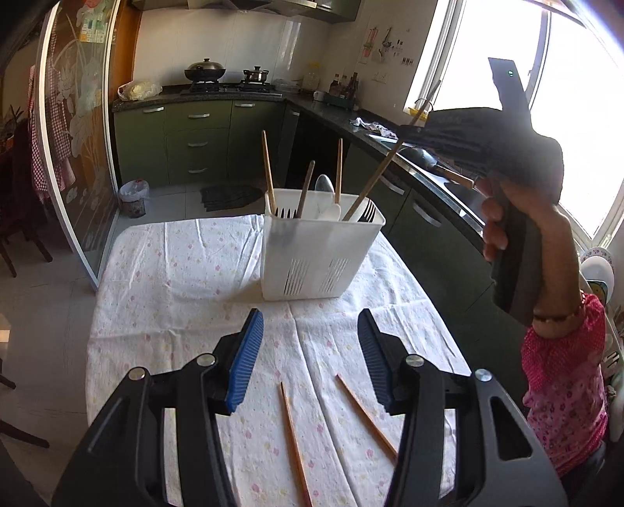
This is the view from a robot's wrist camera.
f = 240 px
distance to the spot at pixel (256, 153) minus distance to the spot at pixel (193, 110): 48.2 centimetres
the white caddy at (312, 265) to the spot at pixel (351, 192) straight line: 81.8 centimetres
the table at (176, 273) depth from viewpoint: 35.1 centimetres
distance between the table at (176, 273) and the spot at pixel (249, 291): 12.9 centimetres
